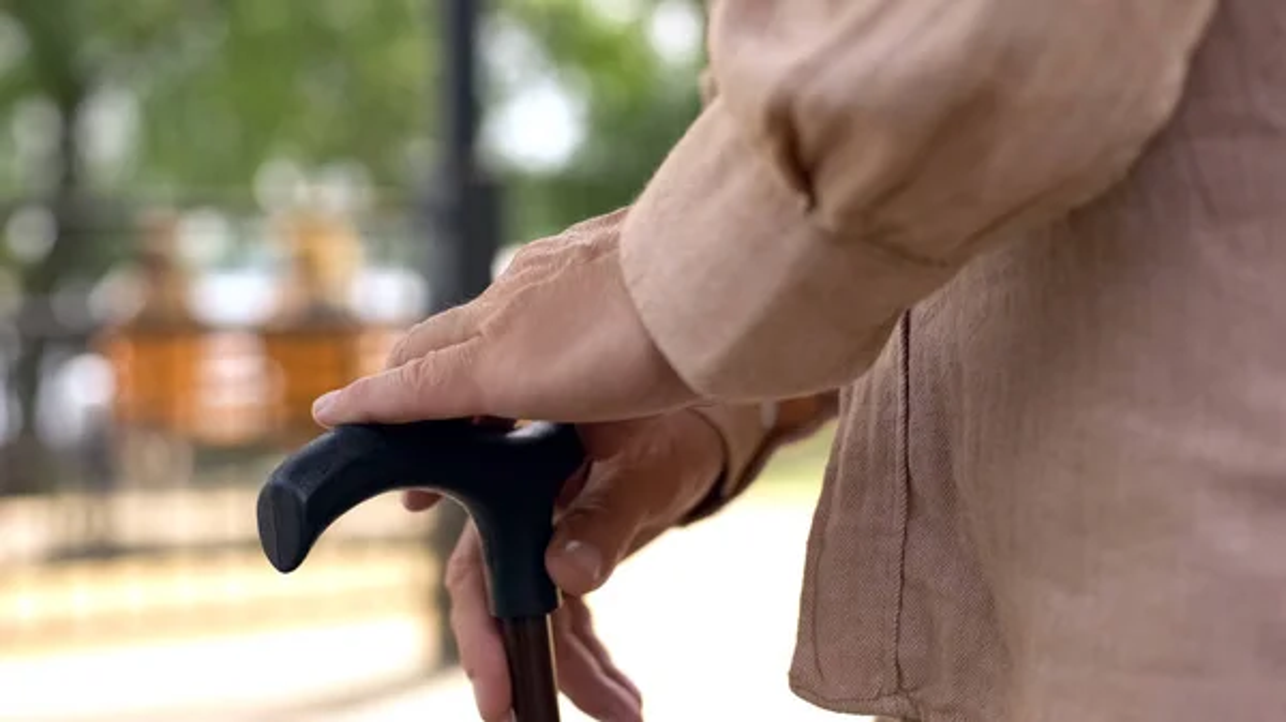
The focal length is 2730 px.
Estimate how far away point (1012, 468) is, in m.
1.043
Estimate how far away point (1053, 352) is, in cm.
102.7
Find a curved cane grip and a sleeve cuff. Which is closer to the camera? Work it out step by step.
Curved cane grip: at (442, 468), depth ≈ 112.6 cm
Sleeve cuff: at (755, 275), depth ≈ 97.7 cm
Depths: 97.7 < 112.6
Answer: sleeve cuff
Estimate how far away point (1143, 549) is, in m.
0.977
